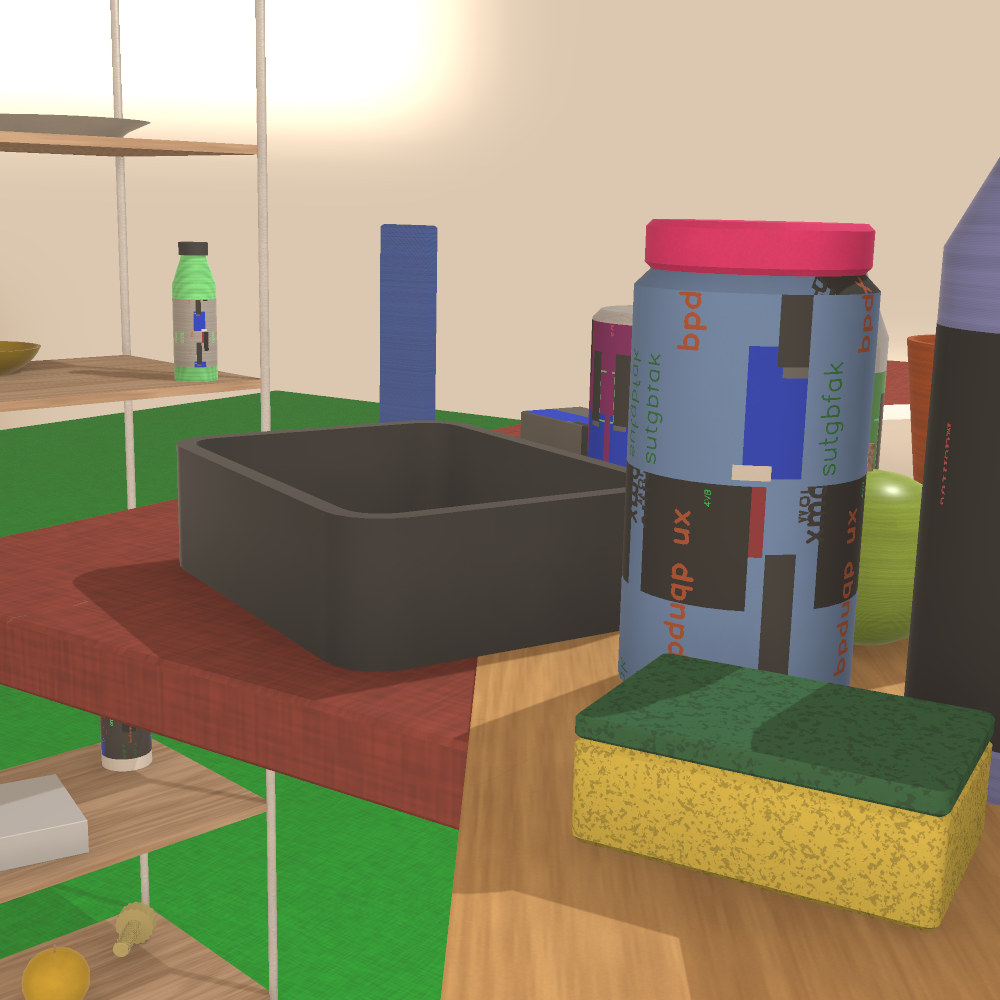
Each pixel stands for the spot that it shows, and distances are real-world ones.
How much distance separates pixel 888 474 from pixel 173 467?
4.496 meters

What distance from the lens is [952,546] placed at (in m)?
0.377

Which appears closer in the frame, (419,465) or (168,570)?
(168,570)

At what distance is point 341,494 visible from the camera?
648mm

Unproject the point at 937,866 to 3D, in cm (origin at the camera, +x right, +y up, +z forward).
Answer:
(9.6, -8.0, 30.4)

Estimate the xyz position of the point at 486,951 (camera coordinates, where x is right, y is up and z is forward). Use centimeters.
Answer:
(-0.3, -9.7, 29.7)

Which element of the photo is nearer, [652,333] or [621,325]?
[652,333]

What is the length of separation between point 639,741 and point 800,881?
4.9 cm

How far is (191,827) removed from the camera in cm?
150.5

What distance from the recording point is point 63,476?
461.7cm

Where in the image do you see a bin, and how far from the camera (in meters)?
(405,560), 0.467 meters

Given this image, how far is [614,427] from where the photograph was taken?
63.5 centimetres

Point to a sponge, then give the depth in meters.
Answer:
(787, 785), 0.319 meters

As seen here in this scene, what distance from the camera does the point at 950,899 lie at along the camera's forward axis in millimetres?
318

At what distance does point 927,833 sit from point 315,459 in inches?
15.33

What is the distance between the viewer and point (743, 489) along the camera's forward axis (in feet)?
1.335

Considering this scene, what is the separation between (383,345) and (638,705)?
7.283 ft

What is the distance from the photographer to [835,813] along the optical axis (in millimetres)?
313

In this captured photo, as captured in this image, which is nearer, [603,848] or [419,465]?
[603,848]
